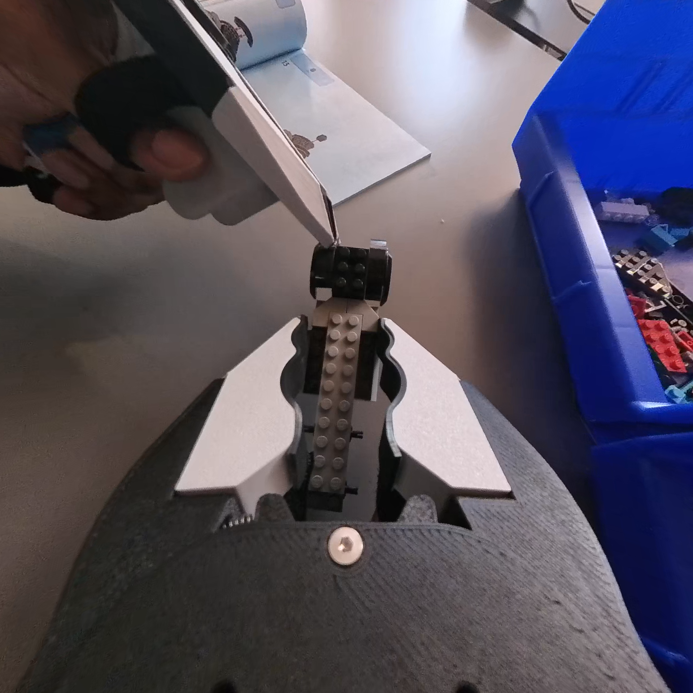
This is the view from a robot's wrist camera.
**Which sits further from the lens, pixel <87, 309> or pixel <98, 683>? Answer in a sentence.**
My answer is pixel <87, 309>.

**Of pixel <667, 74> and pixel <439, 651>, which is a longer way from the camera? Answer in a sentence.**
It's pixel <667, 74>.

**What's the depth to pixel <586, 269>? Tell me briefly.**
Depth: 142 mm.

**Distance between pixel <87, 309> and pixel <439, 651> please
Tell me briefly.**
Close to 236 mm.

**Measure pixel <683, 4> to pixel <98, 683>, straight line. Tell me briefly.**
Somewhere around 319 mm.

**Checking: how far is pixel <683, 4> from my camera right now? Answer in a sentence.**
The camera is 149 mm from pixel <683, 4>.

